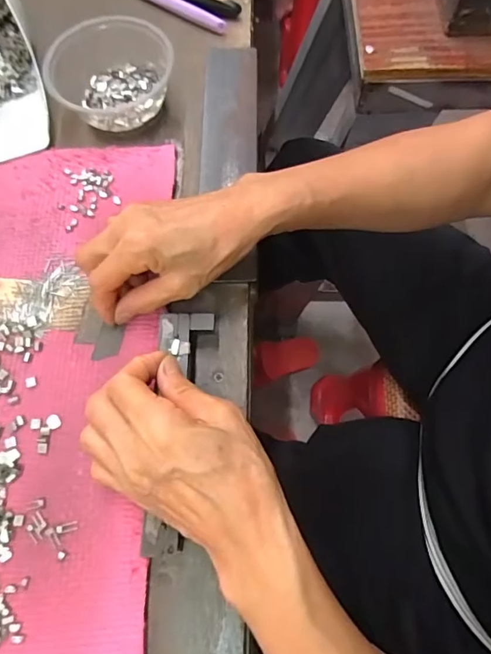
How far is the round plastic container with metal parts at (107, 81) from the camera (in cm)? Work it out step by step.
Opposite edges: (41, 72), (171, 72)
Physical size ≈ 11.5 cm
Size in the image = 171 - 41 = 130 px
Focal length ≈ 470 px
Depth = focal length × physical size / size in the image = 470 × 11.5 / 130 = 41.6 cm
